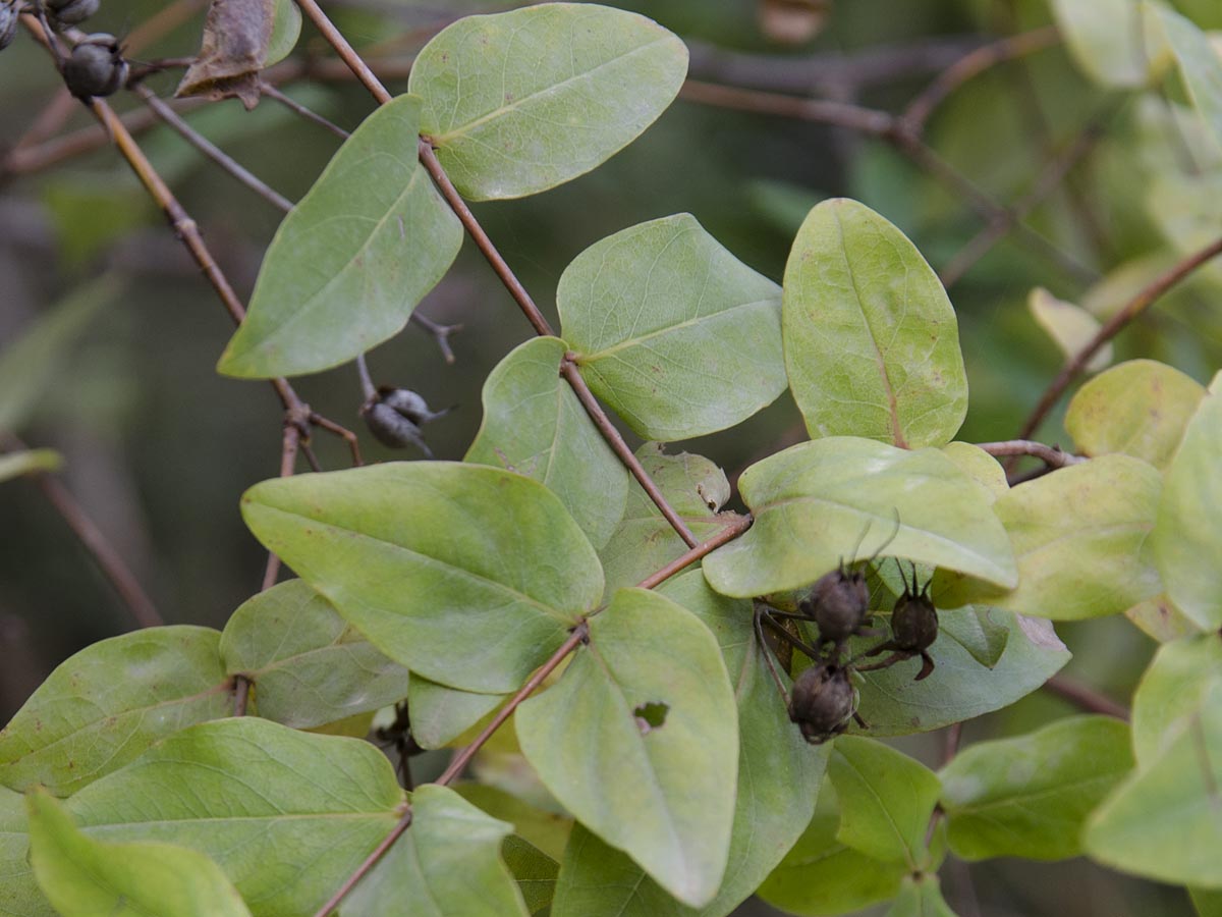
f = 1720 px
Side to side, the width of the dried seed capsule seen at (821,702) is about 0.9 centimeters.
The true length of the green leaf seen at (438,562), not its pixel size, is 5.0 centimeters.
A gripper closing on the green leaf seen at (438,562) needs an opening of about 2.9 centimeters.
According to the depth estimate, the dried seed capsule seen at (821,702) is 23.5 centimeters from the camera.
